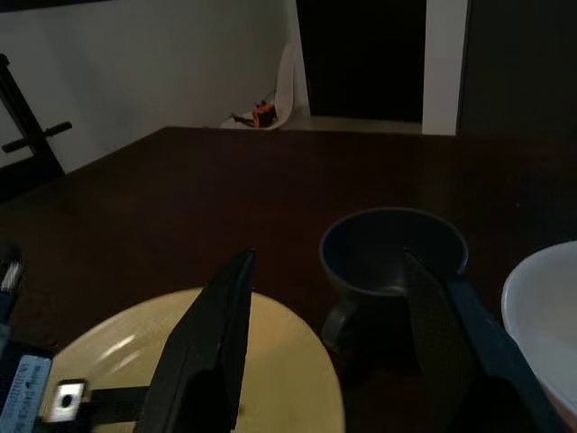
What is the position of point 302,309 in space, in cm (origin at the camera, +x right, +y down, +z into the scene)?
(0.9, 7.0, 26.0)

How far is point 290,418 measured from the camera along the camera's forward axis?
19.5 centimetres

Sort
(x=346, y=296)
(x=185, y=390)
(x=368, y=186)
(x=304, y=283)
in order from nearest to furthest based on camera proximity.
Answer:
(x=185, y=390) < (x=346, y=296) < (x=304, y=283) < (x=368, y=186)

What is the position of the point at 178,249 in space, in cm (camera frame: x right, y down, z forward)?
(-11.1, 3.8, 36.6)

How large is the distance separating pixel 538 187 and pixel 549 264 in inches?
7.26

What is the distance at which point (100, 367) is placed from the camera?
9.53 inches

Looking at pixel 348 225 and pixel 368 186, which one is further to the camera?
pixel 368 186

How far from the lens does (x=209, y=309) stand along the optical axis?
2.99 inches

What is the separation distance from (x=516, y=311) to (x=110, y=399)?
228mm

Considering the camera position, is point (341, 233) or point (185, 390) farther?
point (341, 233)

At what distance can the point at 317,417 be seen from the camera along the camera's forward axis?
0.19 meters

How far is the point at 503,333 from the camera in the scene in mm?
71

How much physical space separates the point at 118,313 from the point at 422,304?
27.4cm

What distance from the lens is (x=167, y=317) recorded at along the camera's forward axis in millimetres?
273

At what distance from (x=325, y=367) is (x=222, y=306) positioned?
0.15m

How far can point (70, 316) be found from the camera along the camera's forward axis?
302mm

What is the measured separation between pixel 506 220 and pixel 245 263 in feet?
0.98

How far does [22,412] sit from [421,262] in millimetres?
177

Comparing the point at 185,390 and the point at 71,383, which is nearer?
the point at 185,390

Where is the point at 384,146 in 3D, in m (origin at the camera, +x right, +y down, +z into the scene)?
(0.130, -0.088, 0.500)

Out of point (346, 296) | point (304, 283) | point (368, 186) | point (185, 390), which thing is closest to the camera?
point (185, 390)

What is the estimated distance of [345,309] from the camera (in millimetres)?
204

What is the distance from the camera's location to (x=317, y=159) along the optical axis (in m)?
0.50
